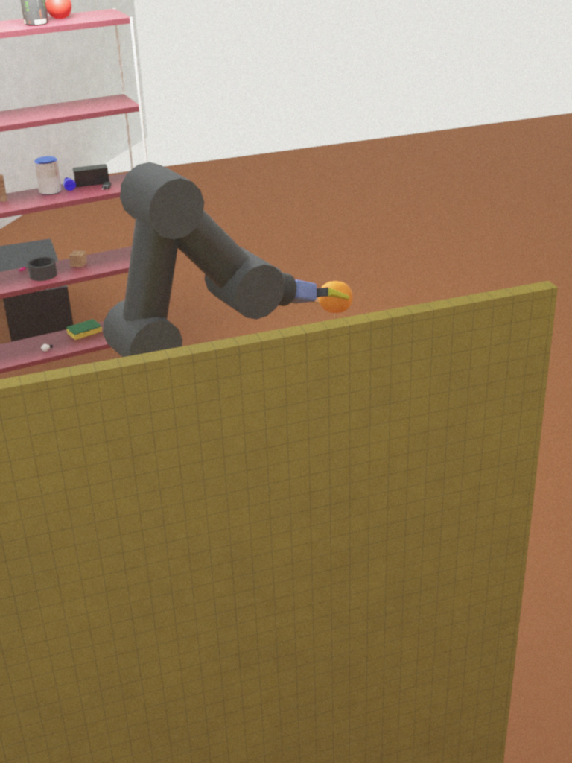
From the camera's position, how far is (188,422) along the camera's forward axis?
1.071m

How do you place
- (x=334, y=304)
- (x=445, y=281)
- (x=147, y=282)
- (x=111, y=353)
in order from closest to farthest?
(x=147, y=282) → (x=334, y=304) → (x=111, y=353) → (x=445, y=281)

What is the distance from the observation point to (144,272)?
5.795 feet

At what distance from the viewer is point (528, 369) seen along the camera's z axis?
1.188 metres

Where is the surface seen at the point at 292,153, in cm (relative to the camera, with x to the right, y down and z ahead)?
(4.0, -143.2, 627.1)

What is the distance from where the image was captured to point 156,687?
4.063ft

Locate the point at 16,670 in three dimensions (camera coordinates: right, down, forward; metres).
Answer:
(-0.313, 0.336, 1.155)

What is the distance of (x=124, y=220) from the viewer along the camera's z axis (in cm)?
533.8

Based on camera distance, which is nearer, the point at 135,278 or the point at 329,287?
the point at 135,278

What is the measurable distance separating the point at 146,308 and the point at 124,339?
0.226 ft

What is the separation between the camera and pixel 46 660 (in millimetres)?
1163

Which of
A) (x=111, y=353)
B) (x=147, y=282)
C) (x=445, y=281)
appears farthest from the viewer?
(x=445, y=281)

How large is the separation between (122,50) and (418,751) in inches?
218.73

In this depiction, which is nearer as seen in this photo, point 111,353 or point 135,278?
point 135,278

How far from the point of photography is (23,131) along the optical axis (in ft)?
17.600

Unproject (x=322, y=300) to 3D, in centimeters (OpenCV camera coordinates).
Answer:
(7.5, -16.8, 206.5)

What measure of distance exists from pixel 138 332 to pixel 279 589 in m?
0.694

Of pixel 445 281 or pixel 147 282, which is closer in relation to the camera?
pixel 147 282

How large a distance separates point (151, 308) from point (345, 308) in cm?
45.8

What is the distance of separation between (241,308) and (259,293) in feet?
0.142

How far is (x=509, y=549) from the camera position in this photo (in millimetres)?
1325

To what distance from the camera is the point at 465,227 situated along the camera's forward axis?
5097mm

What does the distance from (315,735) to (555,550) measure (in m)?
1.689
